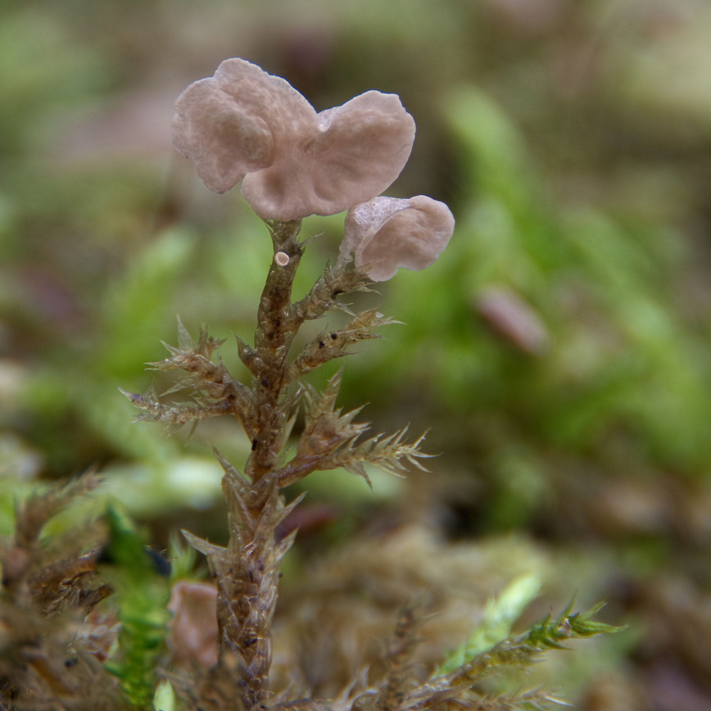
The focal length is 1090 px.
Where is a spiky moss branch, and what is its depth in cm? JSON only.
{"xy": [269, 436], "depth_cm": 4.2}
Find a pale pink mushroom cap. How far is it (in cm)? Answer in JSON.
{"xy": [291, 142], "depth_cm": 3.8}
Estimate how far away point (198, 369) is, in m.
0.041
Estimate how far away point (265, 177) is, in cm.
3.8
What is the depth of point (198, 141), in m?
0.037
